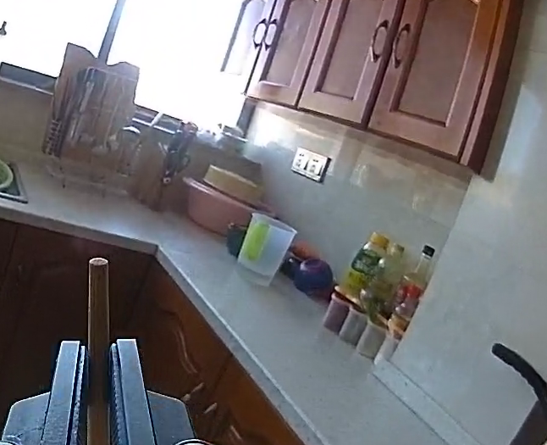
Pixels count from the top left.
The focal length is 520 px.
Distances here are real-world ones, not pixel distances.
[INFO] est. distance point x=498, y=293 to point x=284, y=136: 1.2 metres
[INFO] depth order point x=38, y=265 vs point x=284, y=136 - farther: point x=284, y=136
[INFO] estimated depth of point x=498, y=293: 0.9 metres
[INFO] camera range to point x=433, y=236: 1.3 metres
[INFO] point x=42, y=16 camera distance: 1.6 metres
[INFO] point x=424, y=114 distance to camera: 1.1 metres
[INFO] lens-to-point x=235, y=177 distance: 1.8 metres
[INFO] 3D dist point x=433, y=236 to point x=235, y=177: 0.7 metres
